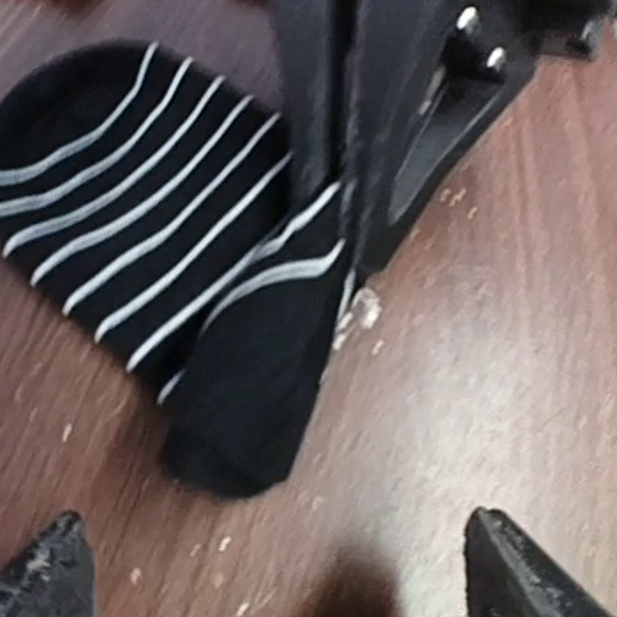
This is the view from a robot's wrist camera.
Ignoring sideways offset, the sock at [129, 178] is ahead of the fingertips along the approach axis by 3.5 in.
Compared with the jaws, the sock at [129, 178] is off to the left.
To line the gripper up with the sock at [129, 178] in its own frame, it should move 1.7 in left and 1.4 in up.
